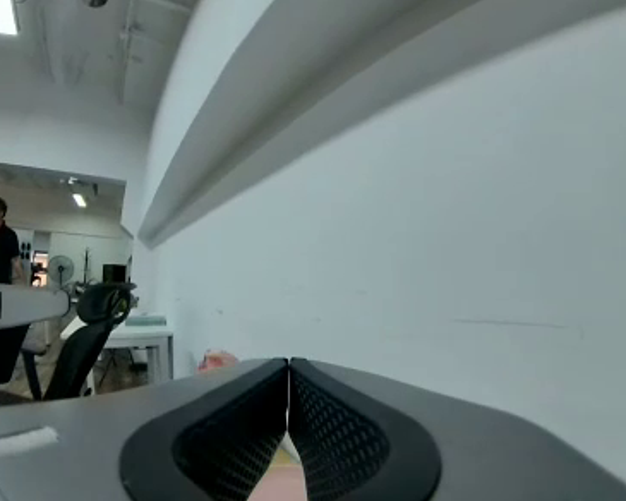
Tell me the distance between the camera and the spot at (138,359). Use metres. Format: JSON
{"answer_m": 2.25}
How far is the spot at (115,131) from me, looking through this camera, in metres? Format: JSON
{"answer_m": 2.31}
Tell me how far into the scene the spot at (402,239) sits, measured from the camera. Use metres. Format: JSON
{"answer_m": 0.31}
Camera-to-spot at (175,277) range, in metres? Format: JSON
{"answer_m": 1.29}
Say which is more distant from the camera: the spot at (354,340) or the spot at (323,167). Format: JSON
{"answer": "spot at (323,167)"}
More than 0.7 m between the camera and the spot at (180,239)? Format: JSON
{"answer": true}
